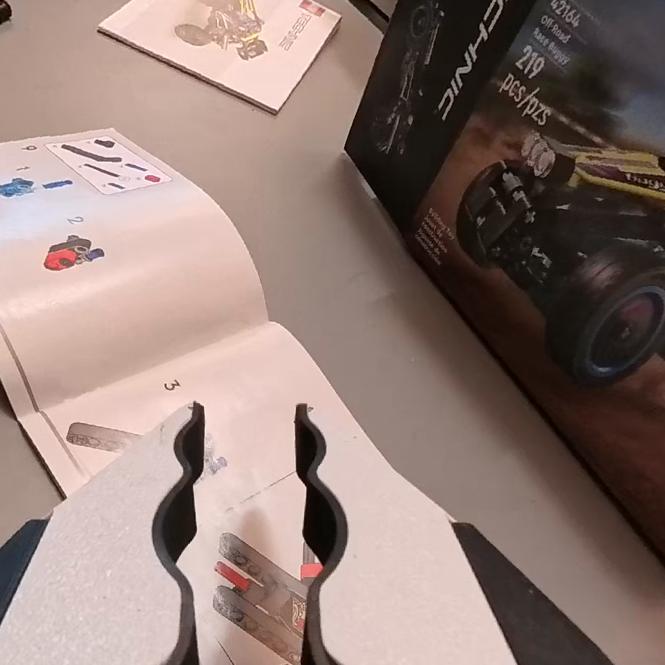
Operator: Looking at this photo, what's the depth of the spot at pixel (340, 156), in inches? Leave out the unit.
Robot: 12.8
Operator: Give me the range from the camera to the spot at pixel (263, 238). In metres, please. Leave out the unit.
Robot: 0.262
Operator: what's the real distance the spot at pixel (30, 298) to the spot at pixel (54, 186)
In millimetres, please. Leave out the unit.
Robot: 64
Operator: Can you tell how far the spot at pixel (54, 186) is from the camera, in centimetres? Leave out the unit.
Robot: 21.7
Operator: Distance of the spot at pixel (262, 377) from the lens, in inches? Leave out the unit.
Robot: 8.1
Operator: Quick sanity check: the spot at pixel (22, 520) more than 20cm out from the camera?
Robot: No
